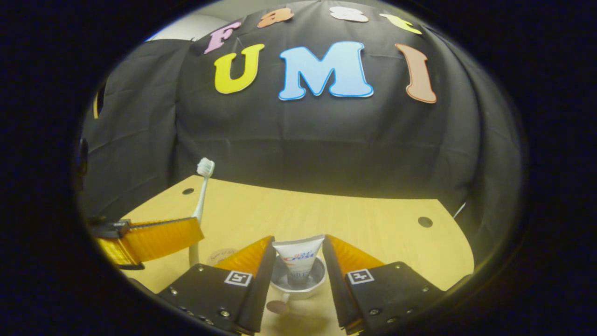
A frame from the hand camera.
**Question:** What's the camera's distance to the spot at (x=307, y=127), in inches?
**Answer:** approx. 21.2 in

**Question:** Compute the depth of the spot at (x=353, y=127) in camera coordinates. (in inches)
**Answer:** approx. 18.9 in

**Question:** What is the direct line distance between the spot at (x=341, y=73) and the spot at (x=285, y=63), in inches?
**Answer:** approx. 10.1 in

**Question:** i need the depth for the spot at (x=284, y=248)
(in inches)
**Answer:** approx. 4.7 in

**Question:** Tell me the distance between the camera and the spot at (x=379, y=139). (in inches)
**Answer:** approx. 18.2 in

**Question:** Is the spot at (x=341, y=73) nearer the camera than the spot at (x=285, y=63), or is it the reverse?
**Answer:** the spot at (x=341, y=73)

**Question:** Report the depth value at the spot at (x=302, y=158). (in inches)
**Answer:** approx. 22.9 in

